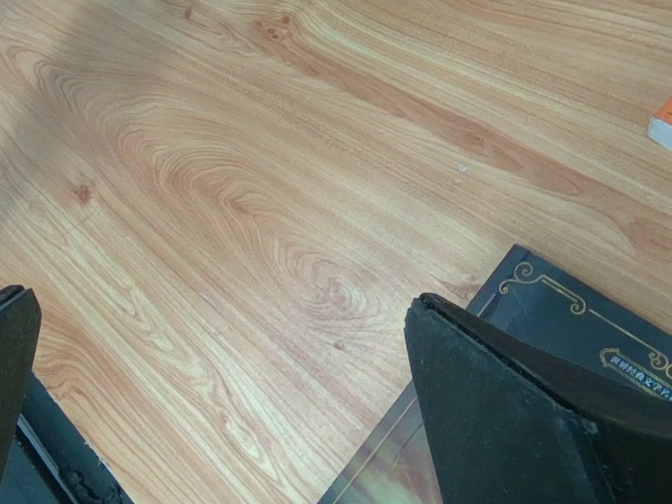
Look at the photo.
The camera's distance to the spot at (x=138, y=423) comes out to 14 inches.
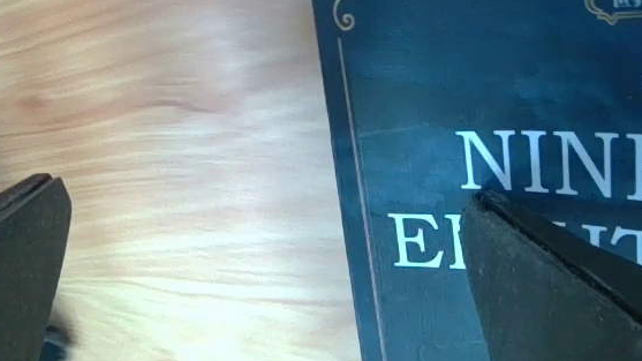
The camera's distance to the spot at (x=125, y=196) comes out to 8 inches.
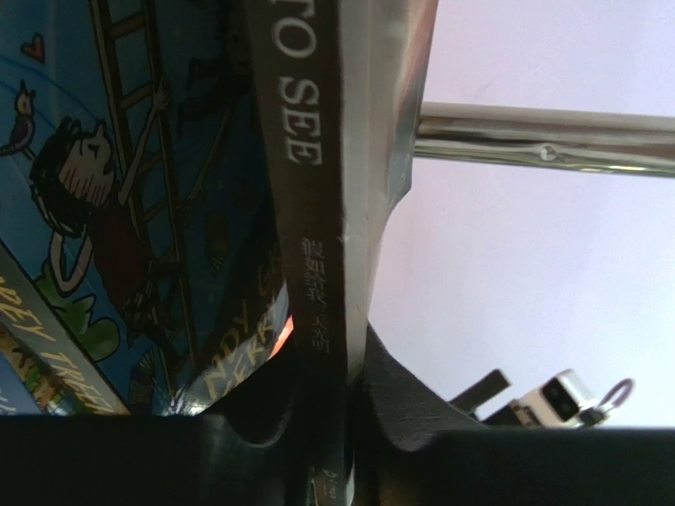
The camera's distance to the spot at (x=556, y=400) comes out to 20 inches.
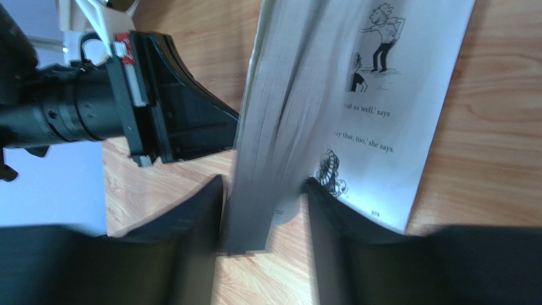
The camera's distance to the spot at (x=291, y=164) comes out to 5 inches.
